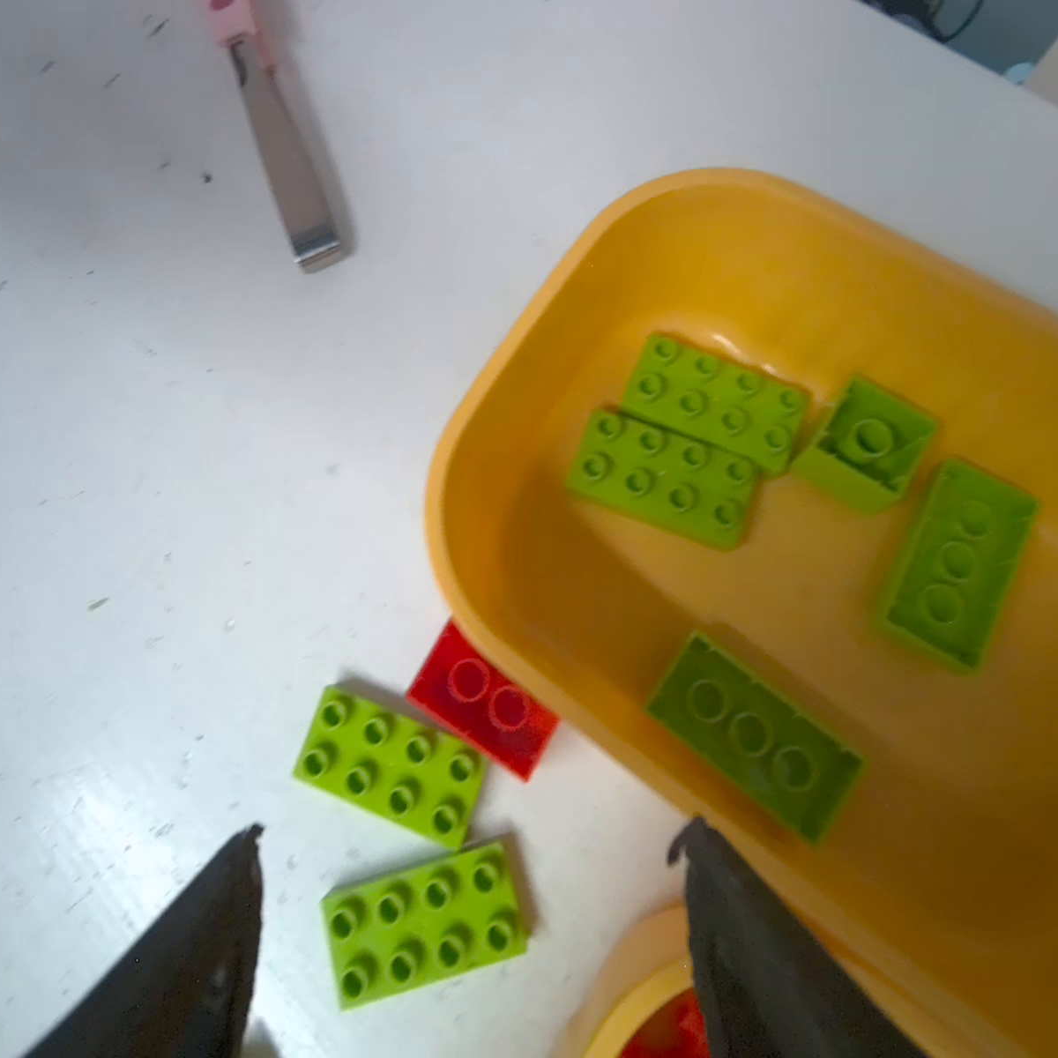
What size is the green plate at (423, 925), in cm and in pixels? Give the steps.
Physical size ≈ 6.4 cm
Edge pixels: (330, 953), (518, 895)
Size in pixels = sqrt((518 - 330)^2 + (953 - 895)^2) = 197 px
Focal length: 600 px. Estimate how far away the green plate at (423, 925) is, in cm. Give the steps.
Distance = focal length * physical size / size in pixels = 600 * 6.4 / 197 = 19.5 cm
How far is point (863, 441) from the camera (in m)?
0.21
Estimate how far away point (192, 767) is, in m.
0.22
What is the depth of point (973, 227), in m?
0.25
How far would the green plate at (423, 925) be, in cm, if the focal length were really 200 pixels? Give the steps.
Distance = focal length * physical size / size in pixels = 200 * 6.4 / 197 = 6.5 cm
